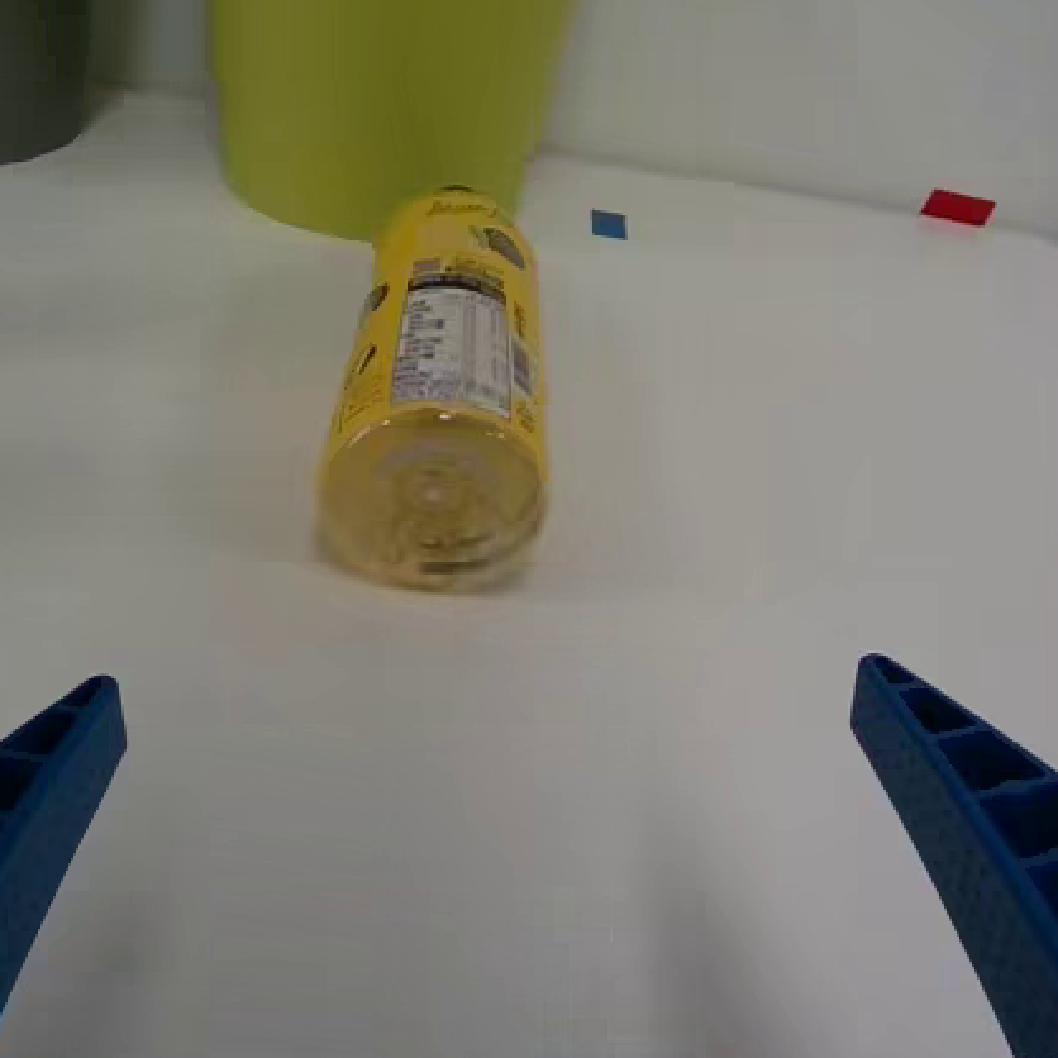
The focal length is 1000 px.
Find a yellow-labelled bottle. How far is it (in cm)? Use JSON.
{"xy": [436, 441], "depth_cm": 25.7}
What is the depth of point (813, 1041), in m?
0.198
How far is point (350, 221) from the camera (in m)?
0.473
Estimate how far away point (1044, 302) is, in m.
0.560
